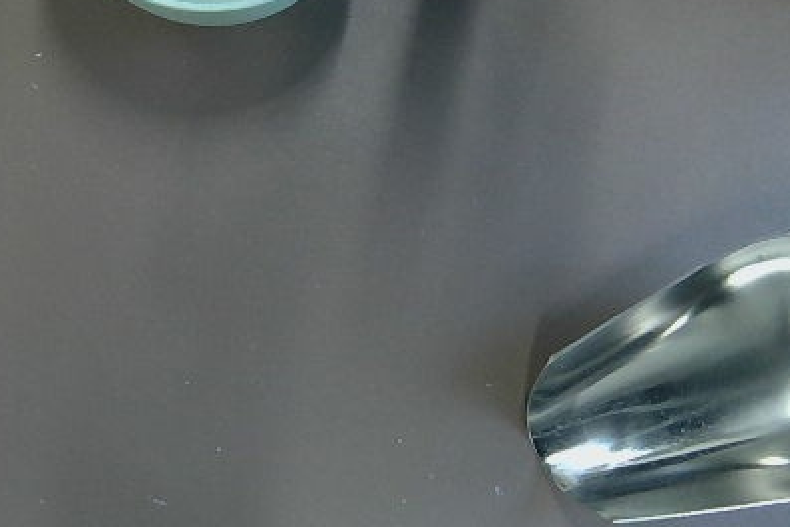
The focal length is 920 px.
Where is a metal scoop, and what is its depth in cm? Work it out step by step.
Position in the image: (721, 382)
Edges: (702, 268), (735, 508)
Span in pixels = √((735 - 702)² + (508 - 268)²) = 242 px
Real span ≈ 9.4 cm
Depth = focal length · real span / span in pixels = 920 · 9.4 / 242 = 35.7 cm
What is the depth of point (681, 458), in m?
0.36
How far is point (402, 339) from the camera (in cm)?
38.5
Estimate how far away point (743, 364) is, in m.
0.35
